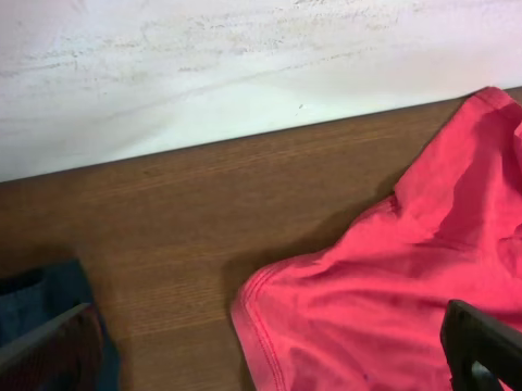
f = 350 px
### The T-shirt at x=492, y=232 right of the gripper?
Yes.

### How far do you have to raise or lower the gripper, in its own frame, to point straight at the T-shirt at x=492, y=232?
Down by 0.080 m.

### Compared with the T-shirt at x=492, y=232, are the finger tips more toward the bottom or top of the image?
Bottom.

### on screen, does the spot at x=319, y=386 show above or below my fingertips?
Below.

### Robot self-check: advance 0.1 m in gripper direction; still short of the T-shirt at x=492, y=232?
Yes.

